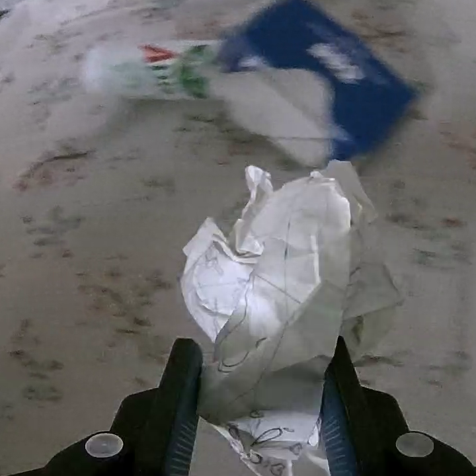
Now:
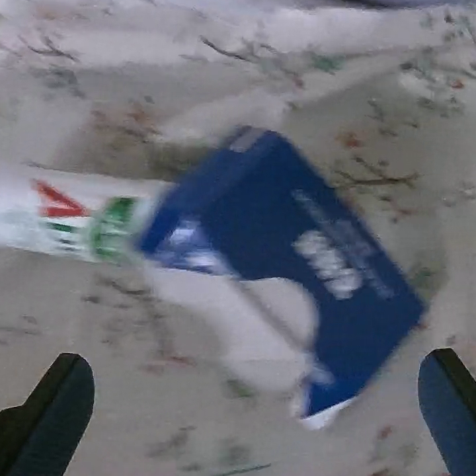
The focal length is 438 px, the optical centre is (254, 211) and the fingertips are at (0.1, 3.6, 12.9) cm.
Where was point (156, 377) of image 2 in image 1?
[224, 167]
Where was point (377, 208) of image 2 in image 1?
[381, 50]
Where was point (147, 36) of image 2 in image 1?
out of view
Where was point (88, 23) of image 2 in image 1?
out of view
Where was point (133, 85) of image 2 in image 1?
[206, 7]
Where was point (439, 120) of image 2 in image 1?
out of view
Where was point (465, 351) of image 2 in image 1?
[458, 132]
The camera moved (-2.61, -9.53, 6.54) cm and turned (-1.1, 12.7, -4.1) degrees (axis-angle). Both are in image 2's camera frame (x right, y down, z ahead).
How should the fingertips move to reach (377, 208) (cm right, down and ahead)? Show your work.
Match in image 1: (381, 50)
Lens distortion: too large to triangulate
Estimated depth ≈ 18.1 cm
Right of the camera = (x − centre x) × depth ÷ focal length = (377 − 254) × 18.1 ÷ 438 = 5.1 cm
Down from the camera = (y − centre y) × depth ÷ focal length = (208 − 211) × 18.1 ÷ 438 = -0.1 cm
Offset = (right, down, depth) − fingertips = (5.1, -0.1, 18.1) − (0.1, 3.6, 12.9) = (5.0, -3.7, 5.2) cm
Between the fingers? no
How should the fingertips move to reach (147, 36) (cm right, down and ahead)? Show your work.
Match in image 1: out of view, so can't triangulate
Estimated depth ≈ 20.0 cm
Right of the camera ≈ -5.3 cm
Down from the camera ≈ -8.7 cm
Offset = (right, down, depth) − fingertips = (-5.3, -8.7, 20.0) − (0.1, 3.6, 12.9) = (-5.4, -12.3, 7.1) cm
Between the fingers? no
